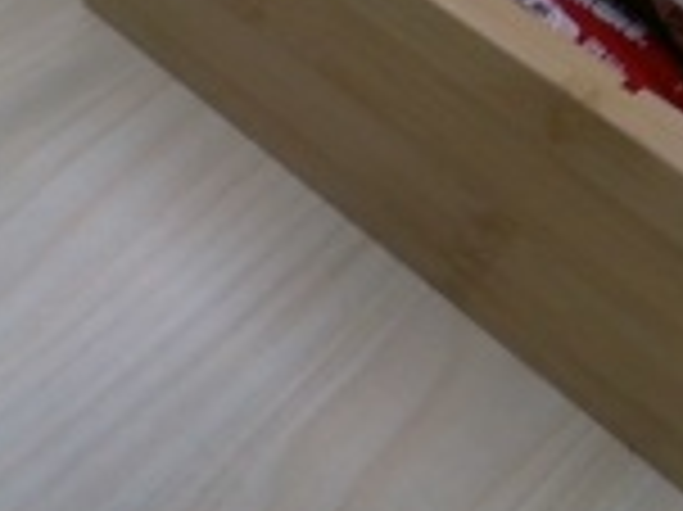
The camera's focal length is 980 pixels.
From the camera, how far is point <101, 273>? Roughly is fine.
24cm or so.
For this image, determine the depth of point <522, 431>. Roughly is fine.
Maybe 23cm.
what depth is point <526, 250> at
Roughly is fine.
The camera is 22cm from point <526, 250>.
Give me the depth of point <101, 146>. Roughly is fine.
It's roughly 26cm from the lens.
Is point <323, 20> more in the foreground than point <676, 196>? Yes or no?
no
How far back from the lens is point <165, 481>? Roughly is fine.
Somewhere near 21cm.
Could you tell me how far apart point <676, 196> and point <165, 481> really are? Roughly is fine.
It's about 12cm.
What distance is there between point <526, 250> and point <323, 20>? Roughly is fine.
Around 7cm.
